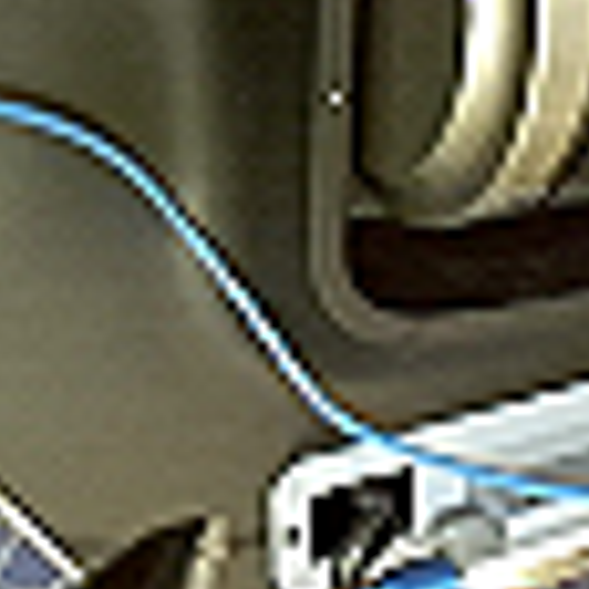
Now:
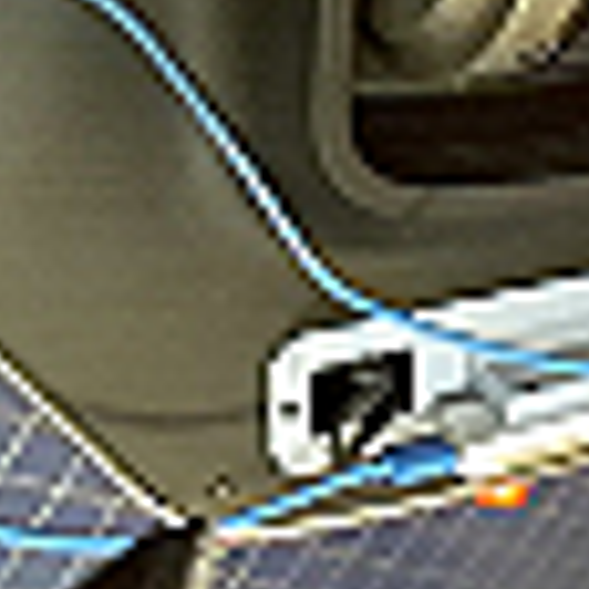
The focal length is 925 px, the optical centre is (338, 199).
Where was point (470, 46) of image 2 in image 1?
[463, 195]
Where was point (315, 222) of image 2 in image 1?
[314, 354]
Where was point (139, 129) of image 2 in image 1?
[140, 270]
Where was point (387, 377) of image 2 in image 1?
[386, 500]
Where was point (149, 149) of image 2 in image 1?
[150, 290]
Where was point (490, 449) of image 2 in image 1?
[495, 562]
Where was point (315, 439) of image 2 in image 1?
[315, 563]
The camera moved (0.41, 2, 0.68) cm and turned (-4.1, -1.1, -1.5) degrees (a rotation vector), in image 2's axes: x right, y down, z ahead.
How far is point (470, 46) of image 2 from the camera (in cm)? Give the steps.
Same point in image 1: (463, 195)
Lens distortion: small
Corrected for the turn = (463, 195) rotated by (4.1, 1.1, 1.5) degrees = (482, 132)
Disparity in y = 132 - 46 = 86 px
Pixels from centre = 132 - 199 = -67 px
Depth = (focal length × move down - pixels from centre × move ahead) / disparity = (925 × 2 - (-67) × 0.68) / 86 = (1850 - (-45.56)) / 86 = 1895.56 / 86 = 22.0 cm
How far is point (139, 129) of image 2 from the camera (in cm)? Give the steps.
Same point in image 1: (140, 270)
Lens distortion: small
Corrected for the turn = (140, 270) rotated by (4.1, 1.1, 1.5) degrees = (158, 199)
Disparity in y = 199 - 129 = 70 px
Pixels from centre = 199 - 199 = 0 px
Depth = (focal length × move down - pixels from centre × move ahead) / disparity = (925 × 2 - 0 × 0.68) / 70 = (1850 - 0) / 70 = 1850 / 70 = 26.4 cm
